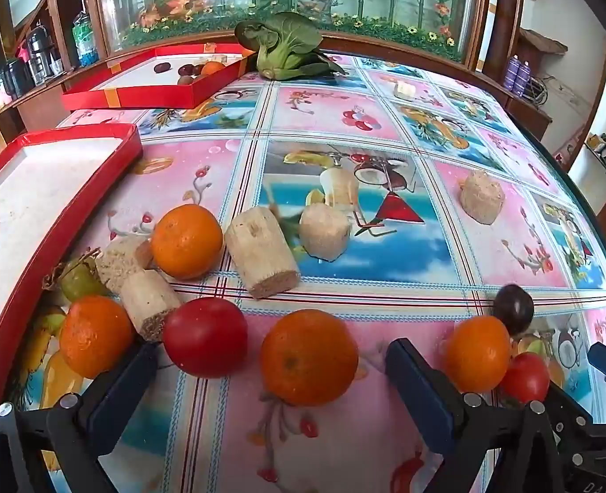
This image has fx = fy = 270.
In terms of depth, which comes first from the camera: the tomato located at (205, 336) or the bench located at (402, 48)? The tomato.
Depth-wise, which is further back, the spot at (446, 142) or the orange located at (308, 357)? The spot at (446, 142).
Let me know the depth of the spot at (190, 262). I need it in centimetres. 11 centimetres.
